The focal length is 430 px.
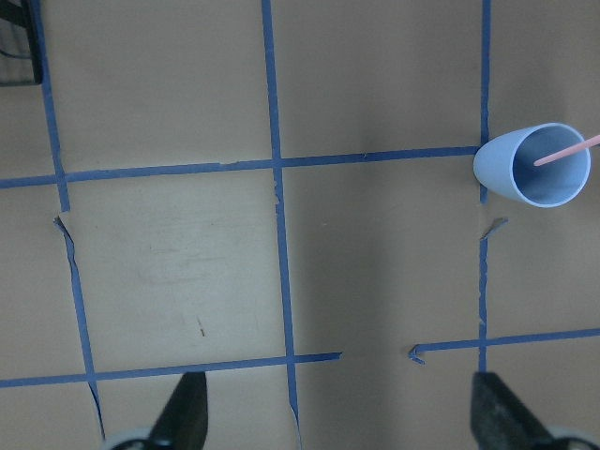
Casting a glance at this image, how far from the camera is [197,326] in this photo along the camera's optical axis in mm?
518

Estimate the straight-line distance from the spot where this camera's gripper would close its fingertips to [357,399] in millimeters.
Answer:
420

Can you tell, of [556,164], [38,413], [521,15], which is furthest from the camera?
[38,413]

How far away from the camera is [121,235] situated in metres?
0.495

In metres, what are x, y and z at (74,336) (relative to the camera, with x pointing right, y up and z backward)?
(-0.269, -0.129, -0.512)

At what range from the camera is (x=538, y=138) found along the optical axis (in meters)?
0.446

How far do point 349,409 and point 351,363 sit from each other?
0.062m

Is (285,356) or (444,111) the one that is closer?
(444,111)

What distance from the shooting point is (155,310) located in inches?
20.16

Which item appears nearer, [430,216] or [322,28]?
[322,28]

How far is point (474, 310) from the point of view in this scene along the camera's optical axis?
533 mm

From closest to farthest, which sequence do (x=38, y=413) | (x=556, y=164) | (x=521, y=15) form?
(x=556, y=164), (x=521, y=15), (x=38, y=413)

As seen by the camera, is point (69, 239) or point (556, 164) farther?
point (69, 239)

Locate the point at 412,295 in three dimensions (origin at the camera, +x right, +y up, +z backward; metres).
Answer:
(0.134, -0.084, -0.526)

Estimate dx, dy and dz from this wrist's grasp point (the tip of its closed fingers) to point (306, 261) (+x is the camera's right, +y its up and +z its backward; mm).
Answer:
(-8, 17, -352)

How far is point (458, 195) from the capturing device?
1.669ft

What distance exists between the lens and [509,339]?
1.779ft

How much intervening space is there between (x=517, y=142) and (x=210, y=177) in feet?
1.036

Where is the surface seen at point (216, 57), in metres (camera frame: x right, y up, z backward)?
(-0.093, 0.182, -0.468)

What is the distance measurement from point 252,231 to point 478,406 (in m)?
0.384

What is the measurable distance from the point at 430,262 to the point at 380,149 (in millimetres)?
148

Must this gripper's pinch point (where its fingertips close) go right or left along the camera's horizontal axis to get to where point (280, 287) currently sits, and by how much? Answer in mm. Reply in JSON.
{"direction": "left", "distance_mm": 38}

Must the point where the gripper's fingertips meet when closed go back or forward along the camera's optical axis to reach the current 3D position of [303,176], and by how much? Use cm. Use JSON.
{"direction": "forward", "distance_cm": 33.5}

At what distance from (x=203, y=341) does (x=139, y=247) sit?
13.5cm

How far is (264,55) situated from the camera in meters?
0.471

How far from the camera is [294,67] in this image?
0.475 meters

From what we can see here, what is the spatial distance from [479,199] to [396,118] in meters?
0.138
